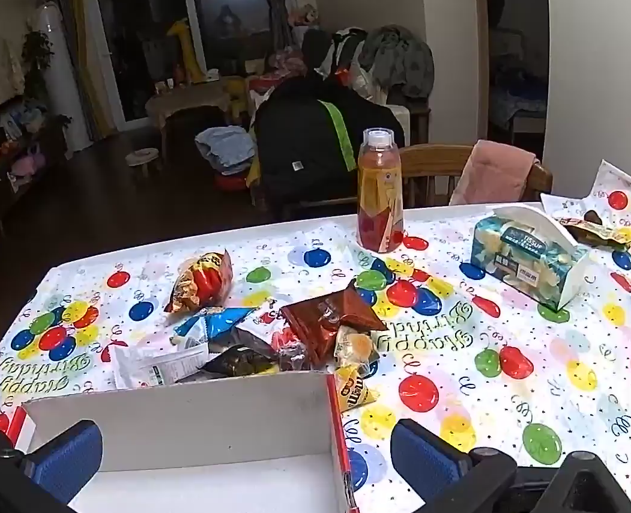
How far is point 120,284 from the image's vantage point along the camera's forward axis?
67.0cm

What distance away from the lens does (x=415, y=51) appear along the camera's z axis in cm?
205.1

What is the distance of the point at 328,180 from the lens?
84.28 inches

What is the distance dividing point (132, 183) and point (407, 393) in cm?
313.2

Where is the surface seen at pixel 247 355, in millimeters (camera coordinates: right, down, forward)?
(-75, 110, 486)

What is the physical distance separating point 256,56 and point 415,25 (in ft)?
9.652

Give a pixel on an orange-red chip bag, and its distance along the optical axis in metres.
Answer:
(201, 280), 0.573 metres

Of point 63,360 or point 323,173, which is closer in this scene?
point 63,360

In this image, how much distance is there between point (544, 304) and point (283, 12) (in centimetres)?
472.1

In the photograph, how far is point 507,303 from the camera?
575 mm

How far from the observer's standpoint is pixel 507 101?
3.275 meters

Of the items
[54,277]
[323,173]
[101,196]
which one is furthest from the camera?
[101,196]

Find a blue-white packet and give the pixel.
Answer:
[215, 322]

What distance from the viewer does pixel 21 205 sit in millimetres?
3127

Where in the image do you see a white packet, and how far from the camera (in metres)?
[162, 364], 0.471 metres

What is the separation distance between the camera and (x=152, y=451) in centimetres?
36.8

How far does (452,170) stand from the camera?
1076mm

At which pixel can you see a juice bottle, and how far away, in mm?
(378,193), 651 mm

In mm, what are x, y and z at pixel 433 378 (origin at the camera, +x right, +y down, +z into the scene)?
(133, 129, 471)

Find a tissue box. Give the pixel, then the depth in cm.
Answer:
(528,259), 56.5 cm

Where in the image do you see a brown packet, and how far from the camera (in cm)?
(329, 319), 49.3 cm

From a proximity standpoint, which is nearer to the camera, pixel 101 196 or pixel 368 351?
pixel 368 351

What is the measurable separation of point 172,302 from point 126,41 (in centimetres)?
482.3
